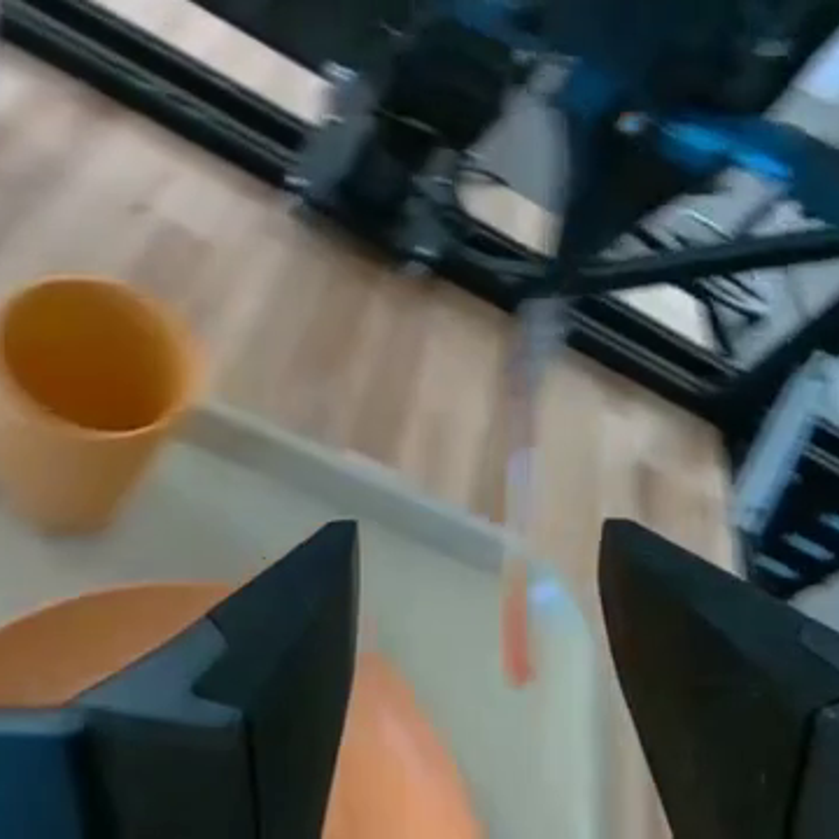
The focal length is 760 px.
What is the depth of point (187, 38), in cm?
62.5
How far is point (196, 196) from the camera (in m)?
0.53
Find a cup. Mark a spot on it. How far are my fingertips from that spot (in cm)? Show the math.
Where the fingertips would meet: pixel (490, 558), depth ≈ 11.0 cm
Cup: pixel (92, 348), depth ≈ 32.6 cm
Forward = object depth - fingertip depth = 32.6 - 11.0 = 21.6 cm
Right of the fingertips ≈ -15.3 cm
Down from the fingertips ≈ -5.3 cm
Total distance = √(forward² + right² + down²) = √(21.6² + (-15.3)² + (-5.3)²) = 27.0 cm
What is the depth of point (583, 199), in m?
0.29
